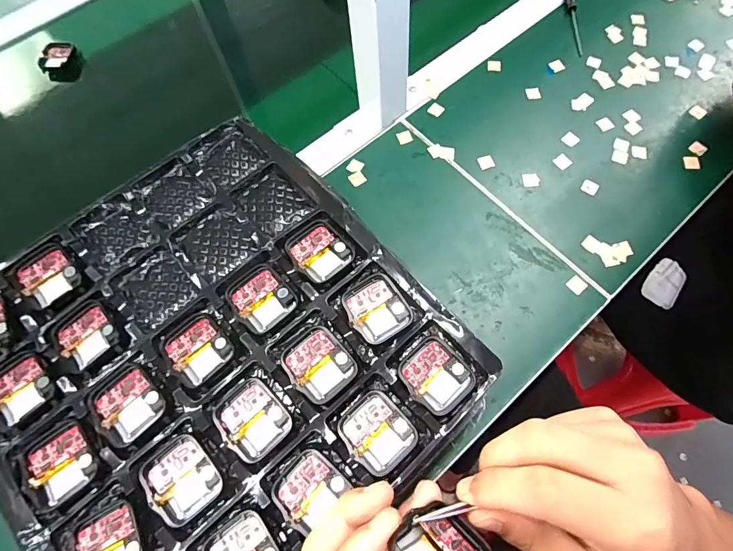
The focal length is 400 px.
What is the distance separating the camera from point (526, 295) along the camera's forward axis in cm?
38.1

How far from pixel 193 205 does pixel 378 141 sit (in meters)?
0.229

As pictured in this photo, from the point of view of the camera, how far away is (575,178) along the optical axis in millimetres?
430

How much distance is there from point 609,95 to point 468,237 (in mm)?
262

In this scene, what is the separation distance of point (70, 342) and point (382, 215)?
0.279 meters

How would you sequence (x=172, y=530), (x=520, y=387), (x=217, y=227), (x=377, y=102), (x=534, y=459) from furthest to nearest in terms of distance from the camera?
(x=377, y=102)
(x=520, y=387)
(x=217, y=227)
(x=172, y=530)
(x=534, y=459)

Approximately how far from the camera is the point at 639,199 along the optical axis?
41.2 centimetres

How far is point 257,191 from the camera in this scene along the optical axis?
315mm

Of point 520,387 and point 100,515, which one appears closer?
point 100,515

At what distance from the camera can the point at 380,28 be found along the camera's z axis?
14.22 inches

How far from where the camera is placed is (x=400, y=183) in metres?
0.437

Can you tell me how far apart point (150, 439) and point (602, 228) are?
431 mm

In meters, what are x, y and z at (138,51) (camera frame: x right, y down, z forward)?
(-0.292, -0.290, 0.553)

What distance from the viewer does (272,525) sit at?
0.737ft

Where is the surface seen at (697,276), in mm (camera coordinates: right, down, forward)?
(426, 1, 490)

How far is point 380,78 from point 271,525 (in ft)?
1.266

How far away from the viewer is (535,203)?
418 mm

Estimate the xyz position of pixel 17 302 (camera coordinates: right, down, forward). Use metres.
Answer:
(-0.235, 0.019, 0.287)

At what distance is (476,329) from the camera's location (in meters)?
0.374

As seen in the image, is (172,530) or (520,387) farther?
(520,387)

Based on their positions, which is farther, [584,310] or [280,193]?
[584,310]

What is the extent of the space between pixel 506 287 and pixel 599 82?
11.79 inches

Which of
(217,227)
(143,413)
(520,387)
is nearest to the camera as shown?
(143,413)
